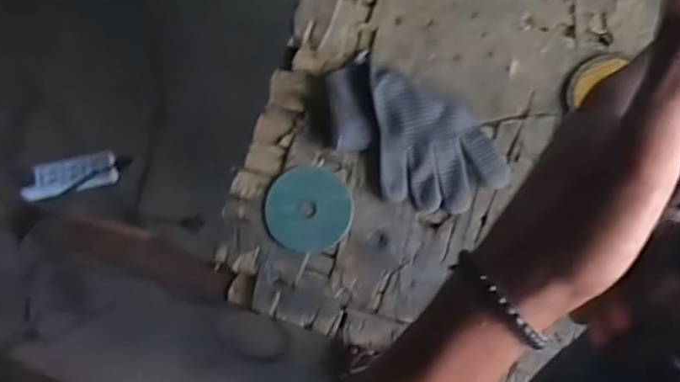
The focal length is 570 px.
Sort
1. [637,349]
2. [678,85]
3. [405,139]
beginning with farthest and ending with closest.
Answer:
1. [405,139]
2. [637,349]
3. [678,85]

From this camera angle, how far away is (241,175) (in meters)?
0.610

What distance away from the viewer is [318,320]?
1.866ft

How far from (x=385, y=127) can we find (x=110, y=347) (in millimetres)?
1107

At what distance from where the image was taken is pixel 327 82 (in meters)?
0.607

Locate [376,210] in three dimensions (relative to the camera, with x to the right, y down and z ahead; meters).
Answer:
(0.039, 0.022, 0.584)

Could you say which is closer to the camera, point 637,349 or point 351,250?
point 637,349

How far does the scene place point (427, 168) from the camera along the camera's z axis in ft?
1.881

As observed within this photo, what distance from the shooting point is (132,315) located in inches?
56.04

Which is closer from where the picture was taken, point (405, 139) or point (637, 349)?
point (637, 349)

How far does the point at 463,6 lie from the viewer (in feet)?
2.017

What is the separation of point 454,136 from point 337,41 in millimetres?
164

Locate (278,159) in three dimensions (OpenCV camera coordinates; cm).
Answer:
(-6.2, -3.1, 60.9)

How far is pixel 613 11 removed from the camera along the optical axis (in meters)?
0.584

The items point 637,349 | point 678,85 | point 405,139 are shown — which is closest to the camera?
point 678,85

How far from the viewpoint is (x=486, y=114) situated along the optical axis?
0.576m

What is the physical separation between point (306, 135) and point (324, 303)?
17.6 cm

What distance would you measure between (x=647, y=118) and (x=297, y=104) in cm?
46.7

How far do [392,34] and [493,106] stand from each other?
5.22 inches

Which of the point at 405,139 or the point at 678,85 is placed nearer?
the point at 678,85

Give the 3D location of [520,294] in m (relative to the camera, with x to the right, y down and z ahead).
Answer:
(0.069, 0.039, 0.208)

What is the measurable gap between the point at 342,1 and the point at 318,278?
0.296 meters

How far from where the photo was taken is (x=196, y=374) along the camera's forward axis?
1500 mm
